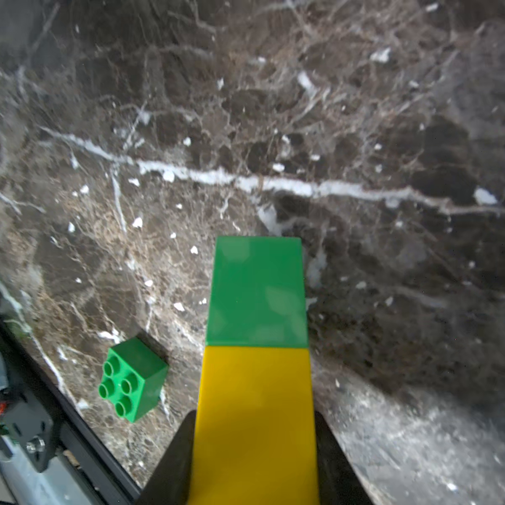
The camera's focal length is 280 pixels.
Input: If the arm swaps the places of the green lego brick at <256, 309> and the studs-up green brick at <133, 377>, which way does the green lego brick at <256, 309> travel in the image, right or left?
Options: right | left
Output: left
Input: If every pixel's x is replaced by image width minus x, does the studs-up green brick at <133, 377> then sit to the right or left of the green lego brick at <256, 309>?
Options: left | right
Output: right
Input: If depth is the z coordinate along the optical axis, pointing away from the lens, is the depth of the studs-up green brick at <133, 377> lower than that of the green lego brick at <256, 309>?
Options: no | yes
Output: no
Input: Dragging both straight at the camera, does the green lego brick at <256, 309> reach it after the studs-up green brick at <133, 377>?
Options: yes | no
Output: no
